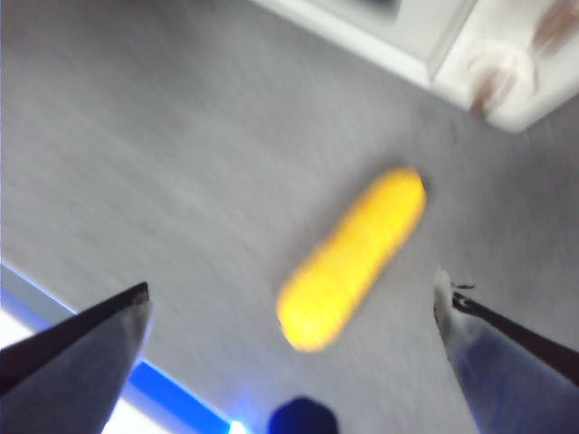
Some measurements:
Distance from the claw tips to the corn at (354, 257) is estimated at 127 mm.
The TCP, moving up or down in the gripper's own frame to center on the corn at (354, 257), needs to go 44 mm down.
